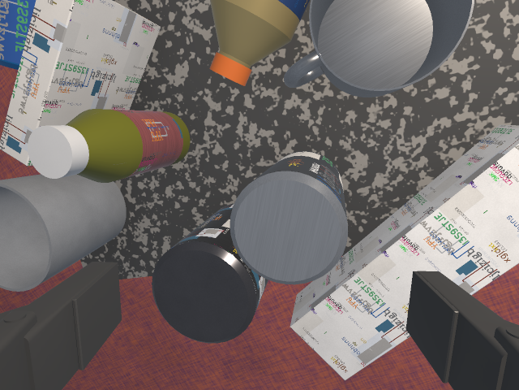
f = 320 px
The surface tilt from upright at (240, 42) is 52°.
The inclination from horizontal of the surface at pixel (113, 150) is 65°.
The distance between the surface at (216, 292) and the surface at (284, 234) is 7 cm.
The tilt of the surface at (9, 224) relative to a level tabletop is 88°.
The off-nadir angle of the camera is 18°.
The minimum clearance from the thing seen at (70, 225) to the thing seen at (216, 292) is 9 cm.
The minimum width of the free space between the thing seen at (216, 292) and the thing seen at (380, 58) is 11 cm.
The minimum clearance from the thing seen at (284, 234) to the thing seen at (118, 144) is 8 cm.
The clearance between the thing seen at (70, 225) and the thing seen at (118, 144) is 5 cm.
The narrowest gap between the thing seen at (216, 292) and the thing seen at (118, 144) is 6 cm.
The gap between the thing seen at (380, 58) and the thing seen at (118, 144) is 10 cm.
